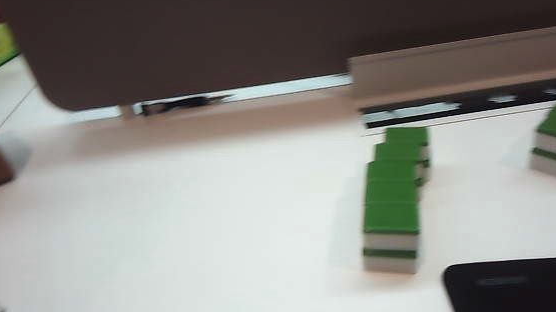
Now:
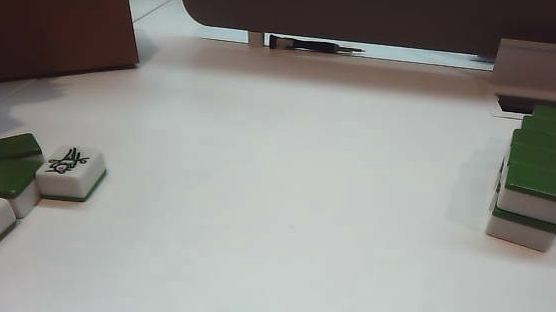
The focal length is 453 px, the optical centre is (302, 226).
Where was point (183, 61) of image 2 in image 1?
[60, 157]
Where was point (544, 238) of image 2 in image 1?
[410, 264]
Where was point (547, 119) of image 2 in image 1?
[395, 142]
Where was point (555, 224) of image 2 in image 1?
[414, 250]
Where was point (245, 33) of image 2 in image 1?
[114, 108]
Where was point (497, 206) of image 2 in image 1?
[365, 246]
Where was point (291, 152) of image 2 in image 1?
[180, 234]
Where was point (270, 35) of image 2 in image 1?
[140, 104]
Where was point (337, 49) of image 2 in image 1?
[207, 100]
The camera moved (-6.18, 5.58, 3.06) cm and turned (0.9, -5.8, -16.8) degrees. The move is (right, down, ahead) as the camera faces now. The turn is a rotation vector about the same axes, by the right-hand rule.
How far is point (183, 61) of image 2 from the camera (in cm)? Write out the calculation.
Same point in image 1: (60, 157)
Lens distortion: small
Corrected for the turn = (60, 157) rotated by (-0.9, 5.8, 16.8) degrees = (143, 110)
Shift in y = 110 - 61 = 49 px
Pixels from centre = 110 - 226 = -116 px
Depth = (focal length * move down - pixels from centre * move ahead) / shift = (453 * 5.58 - (-116) * 3.06) / 49 = (2527.74 - (-354.96)) / 49 = 2882.7 / 49 = 58.8 cm
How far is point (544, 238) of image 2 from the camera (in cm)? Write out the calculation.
Same point in image 1: (410, 264)
Lens distortion: small
Corrected for the turn = (410, 264) rotated by (-0.9, 5.8, 16.8) degrees = (442, 310)
Shift in x = 442 - 544 = -102 px
Pixels from centre = 442 - 302 = 140 px
Depth = (focal length * move right - pixels from centre * move ahead) / shift = (453 * (-6.18) - 140 * 3.06) / (-102) = (-2799.54 - 428.4) / (-102) = -3227.94 / (-102) = 31.6 cm
